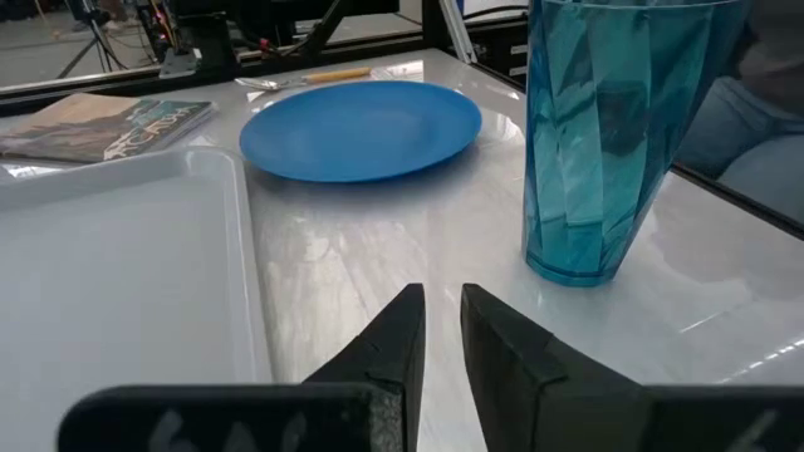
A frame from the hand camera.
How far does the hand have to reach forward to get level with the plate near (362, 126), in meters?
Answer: 0.40 m
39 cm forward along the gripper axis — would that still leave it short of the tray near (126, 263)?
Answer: no
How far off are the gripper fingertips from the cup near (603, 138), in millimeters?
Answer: 136 mm
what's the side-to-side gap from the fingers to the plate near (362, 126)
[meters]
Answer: 0.06 m left
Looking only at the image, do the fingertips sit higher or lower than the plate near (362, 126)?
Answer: lower
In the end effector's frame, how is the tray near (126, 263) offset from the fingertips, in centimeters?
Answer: 23 cm left, 8 cm down, 19 cm forward
